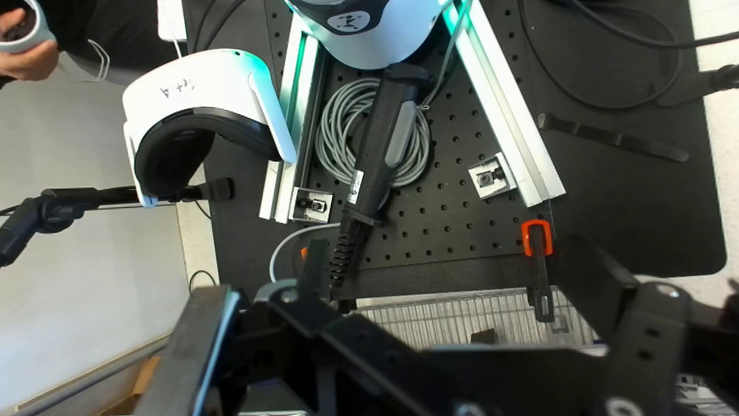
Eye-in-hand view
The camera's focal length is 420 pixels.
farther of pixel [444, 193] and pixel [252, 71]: Pixel [444, 193].
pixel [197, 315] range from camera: 104 millimeters.
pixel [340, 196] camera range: 539 millimeters.
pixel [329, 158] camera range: 536 millimeters.
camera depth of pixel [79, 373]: 1130 millimeters.
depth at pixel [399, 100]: 460 millimeters.
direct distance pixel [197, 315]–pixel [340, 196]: 437 millimeters.
